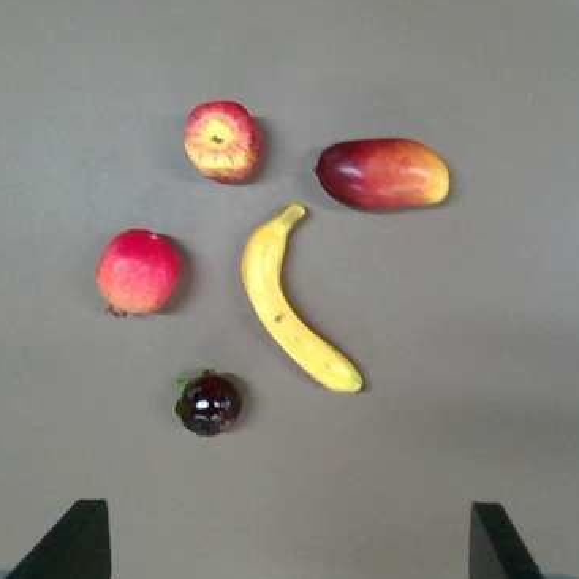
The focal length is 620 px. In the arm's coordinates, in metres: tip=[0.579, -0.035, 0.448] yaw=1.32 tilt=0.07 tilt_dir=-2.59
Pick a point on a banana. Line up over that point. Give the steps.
Banana: pixel (314, 355)
Going straight down, the gripper lands at: (340, 344)
Error right in the picture ~ -0.024 m
Error up in the picture ~ -0.006 m
Picture right, in the arm's axes = (cos(yaw), sin(yaw)) = (cos(1.32), sin(1.32)) = (0.248, 0.969)
Picture up, in the arm's axes = (-sin(yaw), cos(yaw)) = (-0.969, 0.248)
Move = error right * picture right + error up * picture up = -0.024 * (0.248, 0.969) + (-0.006) * (-0.969, 0.248) = (0.000, -0.025) m
Target = tip + move = (0.579, -0.035) + (0.000, -0.025) = (0.579, -0.060) m
Distance to move = sqrt(0.000**2 + (-0.025)**2) = 0.025 m
Lined up to begin with (within 0.02 m)? 0.025 >= 0.02, so no
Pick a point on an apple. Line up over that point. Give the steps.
Apple: pixel (222, 130)
Going straight down, the gripper lands at: (340, 344)
Error right in the picture ~ -0.100 m
Error up in the picture ~ 0.200 m
Picture right, in the arm's axes = (cos(yaw), sin(yaw)) = (cos(1.32), sin(1.32)) = (0.248, 0.969)
Picture up, in the arm's axes = (-sin(yaw), cos(yaw)) = (-0.969, 0.248)
Move = error right * picture right + error up * picture up = -0.100 * (0.248, 0.969) + 0.200 * (-0.969, 0.248) = (-0.219, -0.047) m
Target = tip + move = (0.579, -0.035) + (-0.219, -0.047) = (0.360, -0.082) m
Distance to move = sqrt((-0.219)**2 + (-0.047)**2) = 0.224 m
Lined up to begin with (within 0.02 m)? 0.224 >= 0.02, so no
